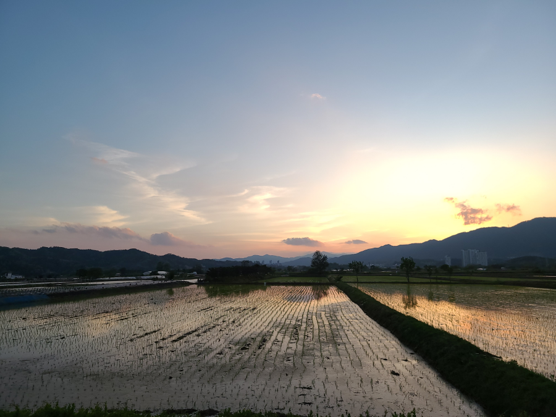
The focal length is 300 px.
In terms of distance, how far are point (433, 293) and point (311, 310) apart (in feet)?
62.8

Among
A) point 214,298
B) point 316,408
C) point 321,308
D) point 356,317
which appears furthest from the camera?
point 214,298

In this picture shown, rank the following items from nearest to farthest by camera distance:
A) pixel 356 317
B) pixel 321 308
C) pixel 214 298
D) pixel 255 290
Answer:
pixel 356 317
pixel 321 308
pixel 214 298
pixel 255 290

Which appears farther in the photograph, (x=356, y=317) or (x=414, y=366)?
(x=356, y=317)

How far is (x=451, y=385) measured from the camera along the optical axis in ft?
34.7

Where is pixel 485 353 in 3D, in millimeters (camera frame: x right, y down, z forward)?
(8081, 5660, 11711)

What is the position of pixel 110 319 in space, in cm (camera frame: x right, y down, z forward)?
(-1304, 868, 2344)

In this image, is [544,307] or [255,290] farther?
[255,290]

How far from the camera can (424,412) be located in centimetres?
854

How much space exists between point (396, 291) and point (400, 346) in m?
26.0

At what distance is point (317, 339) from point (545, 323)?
14179 mm

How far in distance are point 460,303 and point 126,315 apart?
2981cm

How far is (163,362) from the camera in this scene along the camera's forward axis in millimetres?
12906

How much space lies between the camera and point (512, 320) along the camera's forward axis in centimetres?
1934

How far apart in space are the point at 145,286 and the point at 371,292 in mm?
40445

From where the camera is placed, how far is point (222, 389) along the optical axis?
10039mm

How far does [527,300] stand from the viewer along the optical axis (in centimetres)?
2852

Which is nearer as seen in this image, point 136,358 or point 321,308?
point 136,358

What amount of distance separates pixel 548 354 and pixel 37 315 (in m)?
34.1

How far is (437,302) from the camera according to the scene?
29000mm

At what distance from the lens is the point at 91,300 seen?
3553 centimetres

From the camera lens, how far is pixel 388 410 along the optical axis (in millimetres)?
8594

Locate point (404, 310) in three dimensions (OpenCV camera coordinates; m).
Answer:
(10.08, 8.10, 23.86)
